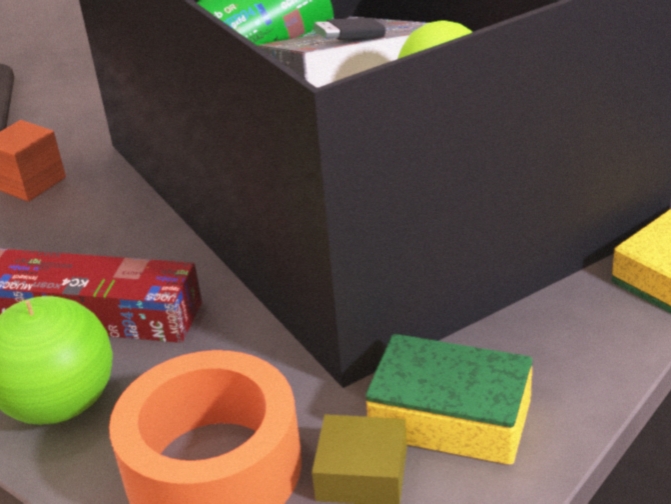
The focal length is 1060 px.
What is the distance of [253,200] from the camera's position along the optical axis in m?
0.715

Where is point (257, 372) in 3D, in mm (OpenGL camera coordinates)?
(-48, -74, -650)

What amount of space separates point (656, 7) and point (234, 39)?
27.8 cm

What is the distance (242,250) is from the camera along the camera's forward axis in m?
0.774

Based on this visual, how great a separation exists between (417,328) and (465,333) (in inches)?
1.66

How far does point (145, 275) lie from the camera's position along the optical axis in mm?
755

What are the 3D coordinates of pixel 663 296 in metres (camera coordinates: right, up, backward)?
(0.229, -0.031, -0.733)

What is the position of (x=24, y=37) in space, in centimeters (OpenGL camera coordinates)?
(-35.0, 24.1, -119.6)

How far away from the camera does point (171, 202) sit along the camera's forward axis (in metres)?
0.887

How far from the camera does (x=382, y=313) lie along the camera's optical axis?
68.7 centimetres

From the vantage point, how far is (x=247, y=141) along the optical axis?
2.244 ft

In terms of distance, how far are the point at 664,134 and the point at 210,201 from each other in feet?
1.107

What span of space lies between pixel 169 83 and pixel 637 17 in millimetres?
333

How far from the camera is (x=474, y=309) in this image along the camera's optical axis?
737 millimetres

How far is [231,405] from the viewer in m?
0.673

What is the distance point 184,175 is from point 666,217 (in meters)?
0.368

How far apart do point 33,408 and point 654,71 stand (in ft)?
1.527

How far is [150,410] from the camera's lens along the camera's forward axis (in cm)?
64.5
